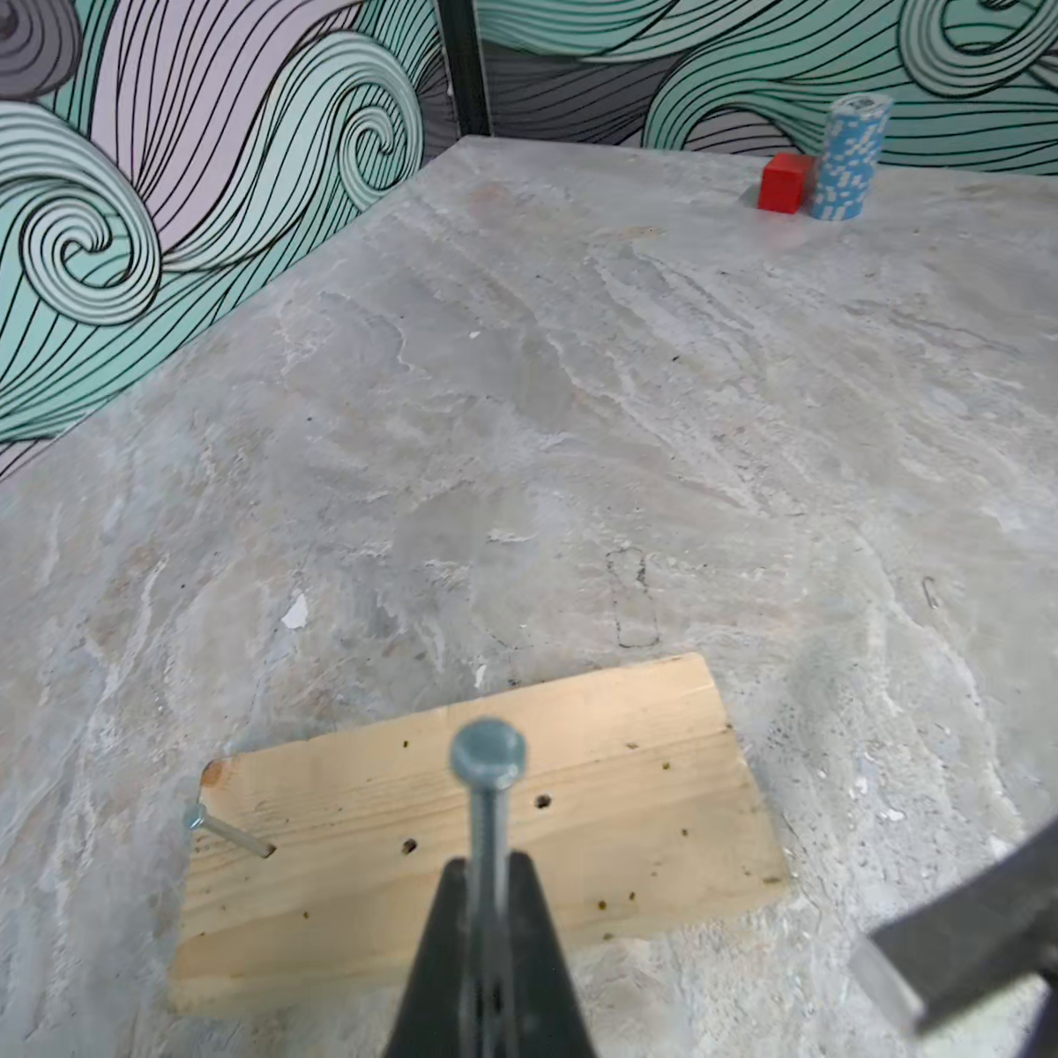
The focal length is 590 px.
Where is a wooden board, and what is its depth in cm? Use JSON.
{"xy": [654, 850], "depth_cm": 19.2}
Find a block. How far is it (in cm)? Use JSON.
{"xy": [790, 167], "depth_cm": 46.4}
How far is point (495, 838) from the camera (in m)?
0.076
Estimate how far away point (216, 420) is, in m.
0.454
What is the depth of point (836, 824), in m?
0.221
